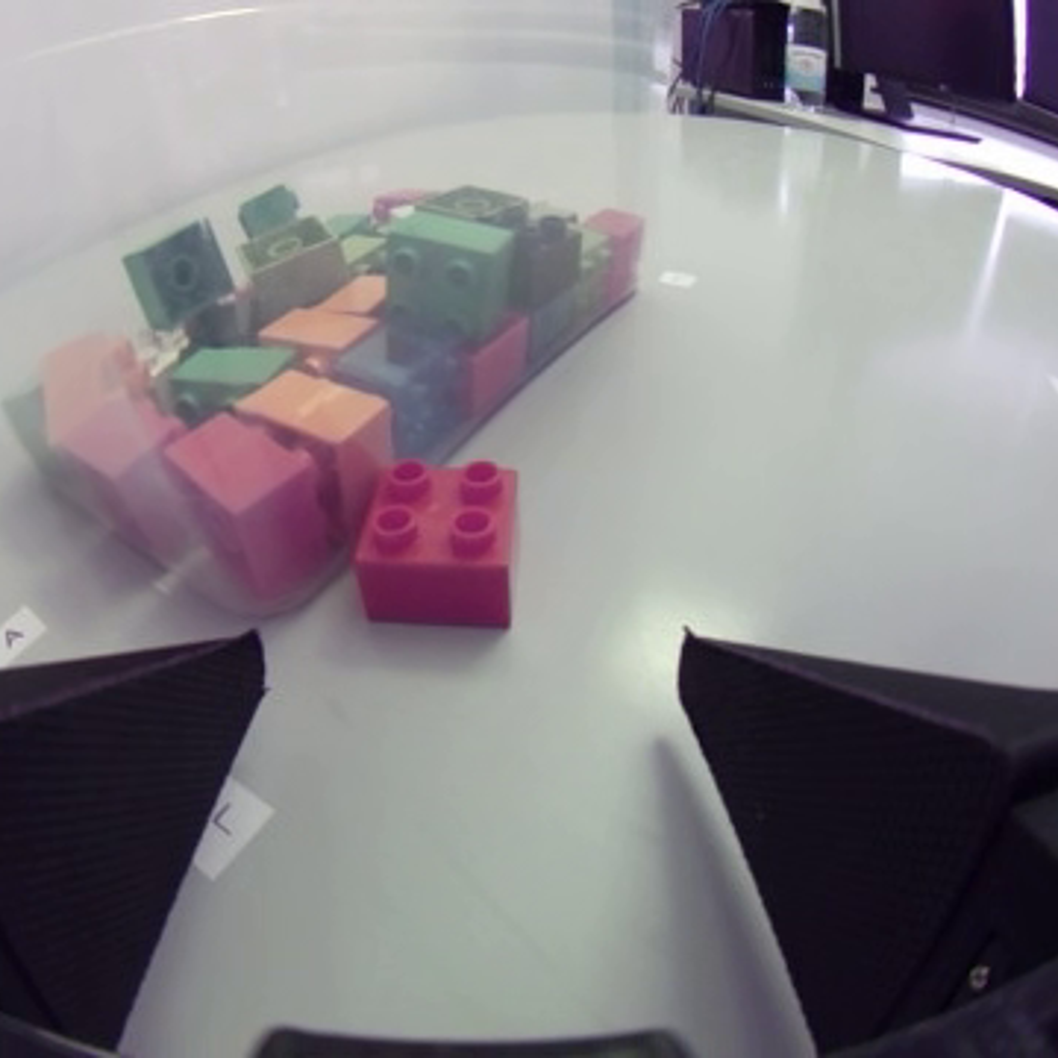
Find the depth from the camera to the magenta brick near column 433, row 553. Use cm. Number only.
13.1
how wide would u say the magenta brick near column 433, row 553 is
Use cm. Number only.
3.1
